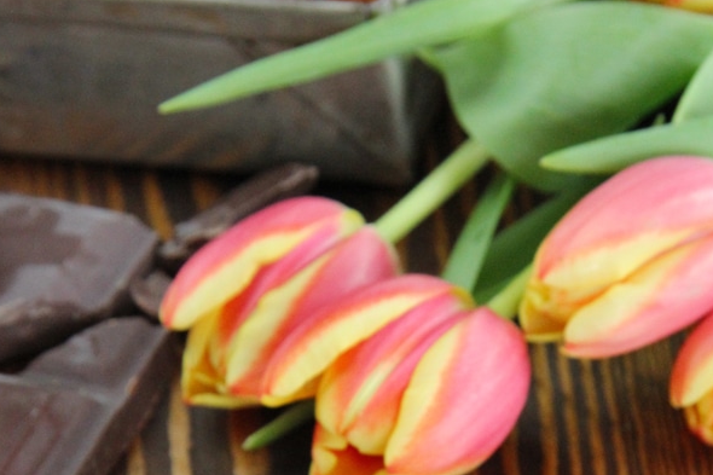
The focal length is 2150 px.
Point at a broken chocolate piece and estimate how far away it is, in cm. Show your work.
Pixel: (236, 208)
Edge pixels: (158, 255), (316, 166)
Size in pixels = sqrt((316 - 158)^2 + (255 - 166)^2) = 181 px
Real size: about 4.4 cm
Depth = focal length * real size / size in pixels = 2150 * 4.4 / 181 = 52.3 cm
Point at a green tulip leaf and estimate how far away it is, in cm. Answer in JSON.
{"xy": [418, 24], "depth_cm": 46.8}
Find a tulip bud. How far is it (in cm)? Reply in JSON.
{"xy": [642, 255], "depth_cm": 42.3}
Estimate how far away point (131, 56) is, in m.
0.524
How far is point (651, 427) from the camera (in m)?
0.487
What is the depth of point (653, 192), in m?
0.425
